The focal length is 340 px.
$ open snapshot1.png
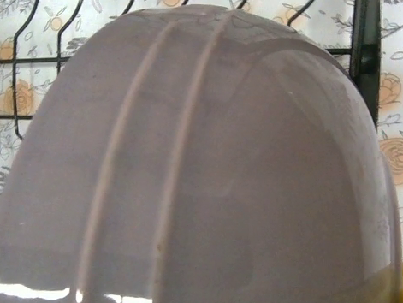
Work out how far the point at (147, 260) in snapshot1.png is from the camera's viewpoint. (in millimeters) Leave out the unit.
53
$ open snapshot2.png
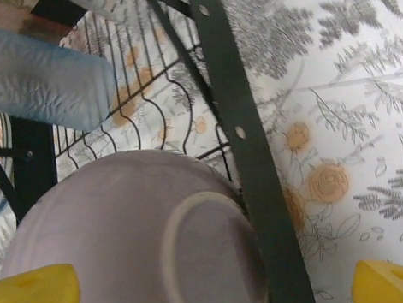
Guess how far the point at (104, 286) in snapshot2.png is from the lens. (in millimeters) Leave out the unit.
128
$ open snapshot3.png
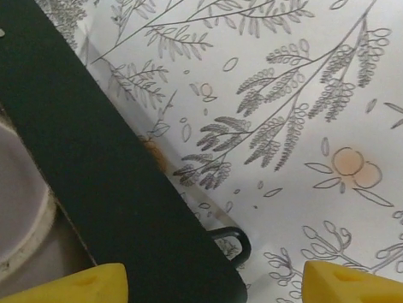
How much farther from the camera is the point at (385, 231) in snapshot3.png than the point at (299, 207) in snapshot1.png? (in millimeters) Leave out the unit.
52
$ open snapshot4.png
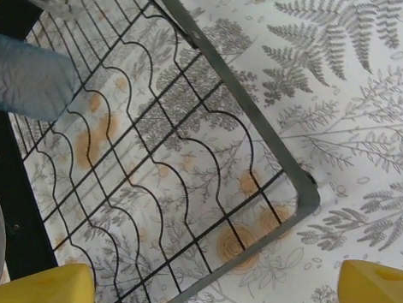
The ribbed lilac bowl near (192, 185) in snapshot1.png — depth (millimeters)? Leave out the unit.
57
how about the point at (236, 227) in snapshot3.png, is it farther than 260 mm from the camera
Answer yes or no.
No.
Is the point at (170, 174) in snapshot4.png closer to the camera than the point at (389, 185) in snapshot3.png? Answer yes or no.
No.
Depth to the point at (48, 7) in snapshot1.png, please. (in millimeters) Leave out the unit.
243
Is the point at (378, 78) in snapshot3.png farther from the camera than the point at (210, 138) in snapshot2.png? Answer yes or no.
No.
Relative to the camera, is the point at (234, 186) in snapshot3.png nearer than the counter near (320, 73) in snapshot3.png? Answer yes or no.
No.
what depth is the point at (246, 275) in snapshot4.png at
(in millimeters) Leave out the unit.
273
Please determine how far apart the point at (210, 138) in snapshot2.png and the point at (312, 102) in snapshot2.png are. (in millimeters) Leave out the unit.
94
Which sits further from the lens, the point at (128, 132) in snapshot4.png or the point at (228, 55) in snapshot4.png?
point at (128, 132) in snapshot4.png
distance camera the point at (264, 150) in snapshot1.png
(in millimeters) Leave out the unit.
62
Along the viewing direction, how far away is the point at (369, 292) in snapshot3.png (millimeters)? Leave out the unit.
70
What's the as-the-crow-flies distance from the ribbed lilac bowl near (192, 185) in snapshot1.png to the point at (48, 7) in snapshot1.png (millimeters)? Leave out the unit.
242
